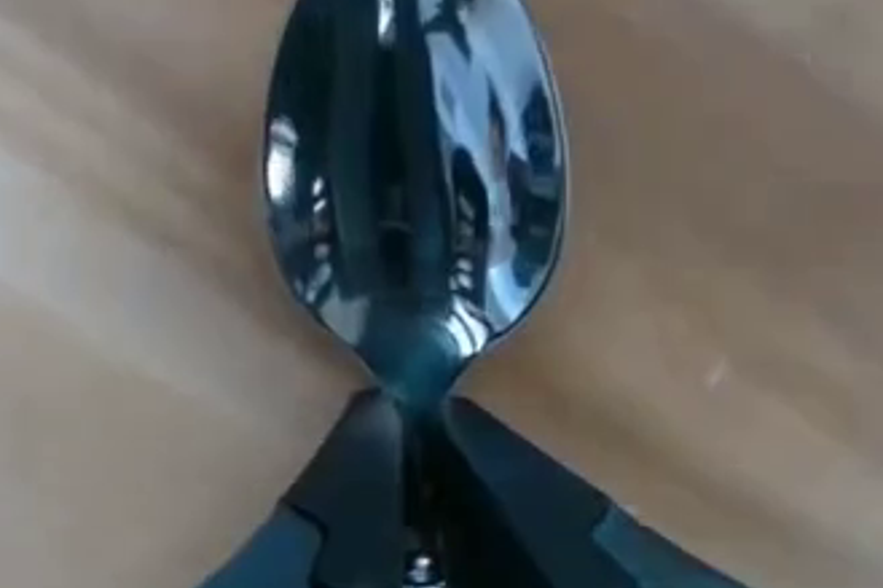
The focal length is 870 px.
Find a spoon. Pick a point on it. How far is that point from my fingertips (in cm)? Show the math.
Where the fingertips would meet: pixel (439, 427), depth ≈ 10.9 cm
Spoon: pixel (411, 183), depth ≈ 9.8 cm
Ahead = object depth − fingertip depth = 9.8 − 10.9 = -1.1 cm
Right of the fingertips ≈ -0.4 cm
Down from the fingertips ≈ -2.9 cm
Total distance = √(ahead² + right² + down²) = √((-1.1)² + (-0.4)² + (-2.9)²) = 3.1 cm
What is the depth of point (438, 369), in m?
0.101
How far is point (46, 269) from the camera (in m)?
0.113
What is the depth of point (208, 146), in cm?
11.1
